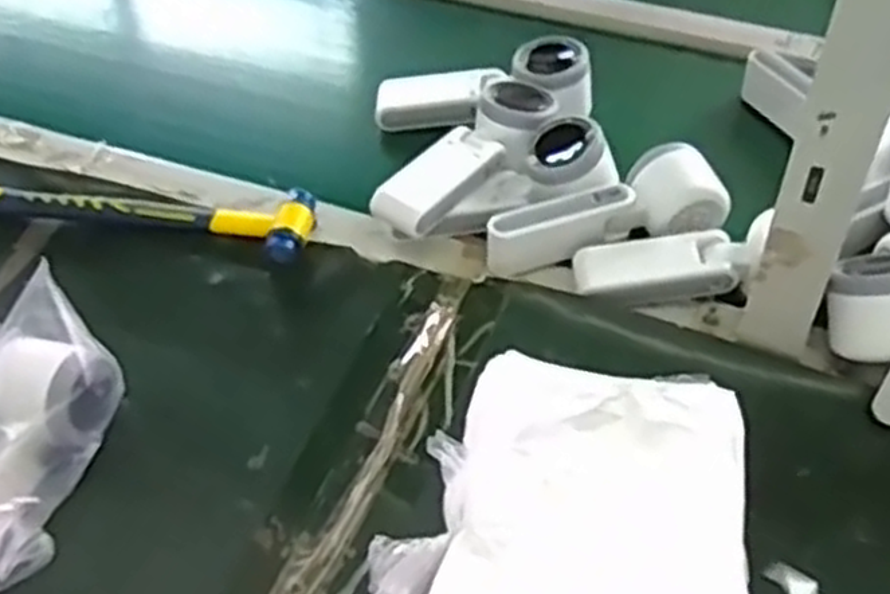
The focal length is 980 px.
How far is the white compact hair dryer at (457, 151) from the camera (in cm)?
70.6
